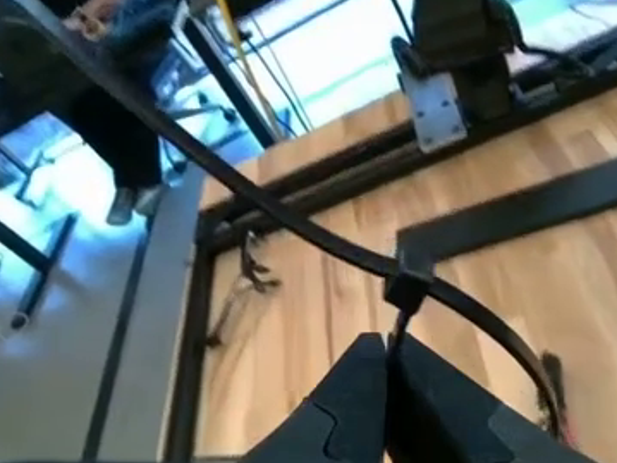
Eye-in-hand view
Prompt: Distance of the spot at pixel (162,209) from the lens? A rough figure will do. Tell me briefly.
Response: Estimated at 269 centimetres.

Prompt: How far is the spot at pixel (112,377) from me, looking through this camera? A rough figure will do. Answer in a sentence.
Response: It's 200 centimetres away.

Prompt: Estimate the distance that separates the spot at pixel (212,90) and the spot at pixel (162,209). A rough figure will do. Answer in a sentence.
Response: It's about 80 centimetres.

Prompt: Need depth of the spot at pixel (439,86) from the camera. A rough figure will do. Tell me briefly.
Response: Close to 61 centimetres.

